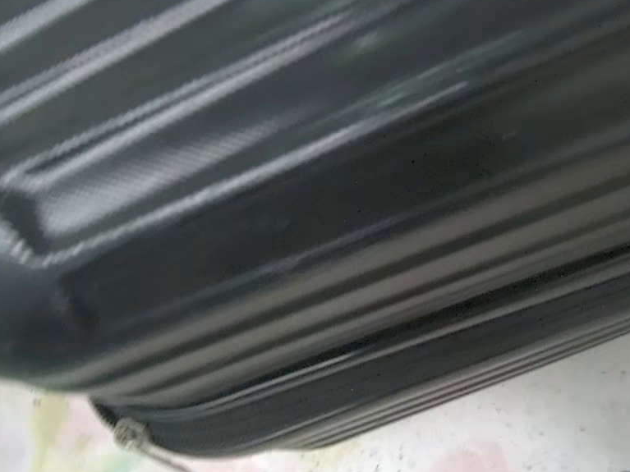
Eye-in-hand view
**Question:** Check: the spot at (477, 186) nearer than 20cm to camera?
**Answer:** yes

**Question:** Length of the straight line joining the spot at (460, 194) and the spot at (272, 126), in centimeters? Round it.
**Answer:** 4cm

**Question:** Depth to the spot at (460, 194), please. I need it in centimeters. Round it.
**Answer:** 10cm

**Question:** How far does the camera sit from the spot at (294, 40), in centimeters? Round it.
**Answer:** 10cm

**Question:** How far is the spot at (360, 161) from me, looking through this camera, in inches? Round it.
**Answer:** 4in

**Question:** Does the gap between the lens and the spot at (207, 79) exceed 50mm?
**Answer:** yes

